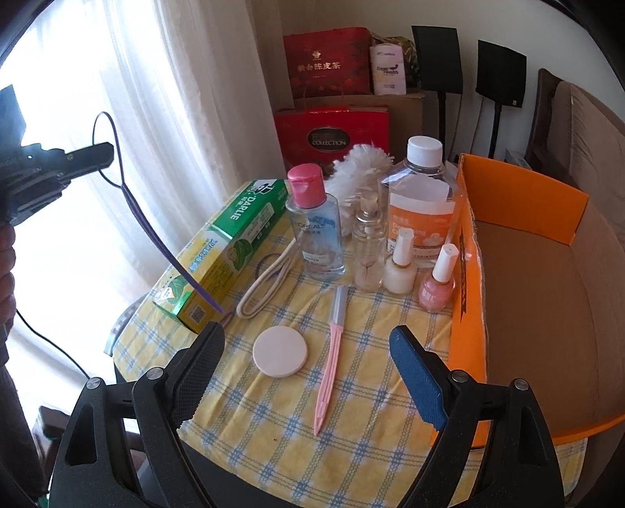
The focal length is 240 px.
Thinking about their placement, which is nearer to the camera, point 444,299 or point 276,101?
point 444,299

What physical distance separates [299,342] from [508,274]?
0.249 metres

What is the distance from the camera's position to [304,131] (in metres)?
0.584

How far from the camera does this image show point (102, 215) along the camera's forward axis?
1.145ft

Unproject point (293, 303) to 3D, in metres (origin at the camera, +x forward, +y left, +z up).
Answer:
(0.242, 0.013, -0.044)

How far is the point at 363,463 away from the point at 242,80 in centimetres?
61.8

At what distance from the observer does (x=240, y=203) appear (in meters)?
0.311

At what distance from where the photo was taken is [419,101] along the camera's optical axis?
1.606 feet

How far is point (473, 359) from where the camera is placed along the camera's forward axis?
104mm

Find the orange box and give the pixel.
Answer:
[520, 188]

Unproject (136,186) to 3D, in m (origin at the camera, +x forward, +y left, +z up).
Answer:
(0.380, 0.341, 0.146)

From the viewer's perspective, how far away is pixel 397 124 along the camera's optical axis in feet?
1.840

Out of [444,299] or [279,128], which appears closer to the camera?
[444,299]

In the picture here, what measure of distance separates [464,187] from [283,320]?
0.706ft

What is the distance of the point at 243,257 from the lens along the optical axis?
0.283m

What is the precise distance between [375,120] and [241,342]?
1.823ft

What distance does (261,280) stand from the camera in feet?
0.796

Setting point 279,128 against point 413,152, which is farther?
point 279,128
